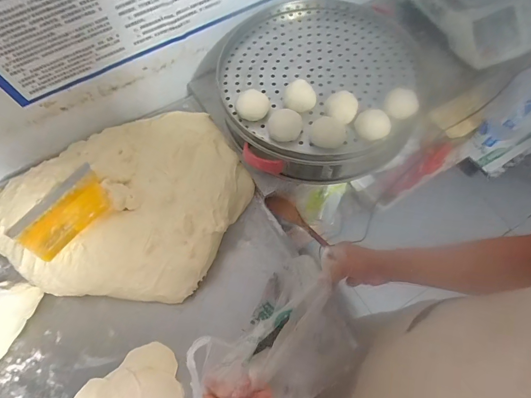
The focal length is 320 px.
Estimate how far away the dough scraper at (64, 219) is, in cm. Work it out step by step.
Opposite edges: (23, 247), (101, 183)
Actual size ≈ 20.2 cm
Size in pixels = √((101 - 23)² + (247 - 183)²) = 101 px
Distance = focal length × actual size / size in pixels = 320 × 20.2 / 101 = 64.0 cm
